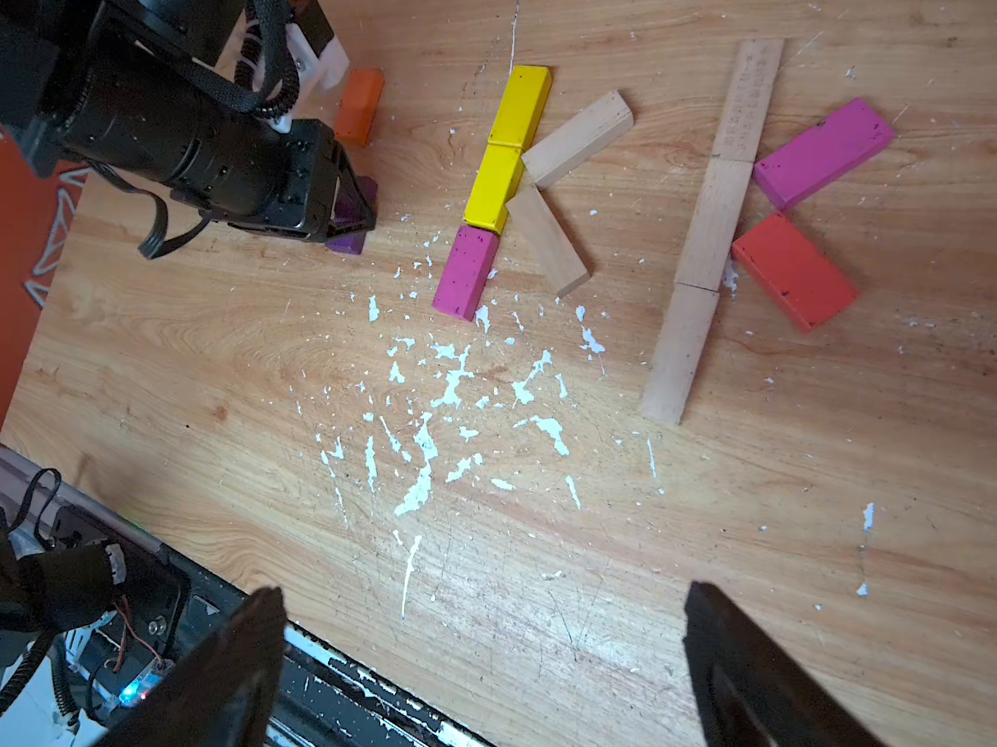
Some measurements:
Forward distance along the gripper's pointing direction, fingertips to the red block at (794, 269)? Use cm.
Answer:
18.6 cm along the approach axis.
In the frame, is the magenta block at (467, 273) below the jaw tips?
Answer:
No.
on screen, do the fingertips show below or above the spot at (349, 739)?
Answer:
In the photo, the fingertips are above the spot at (349, 739).
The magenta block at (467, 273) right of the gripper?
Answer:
no
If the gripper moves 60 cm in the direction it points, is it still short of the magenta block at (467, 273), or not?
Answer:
no
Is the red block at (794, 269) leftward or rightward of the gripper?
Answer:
Right, I think.
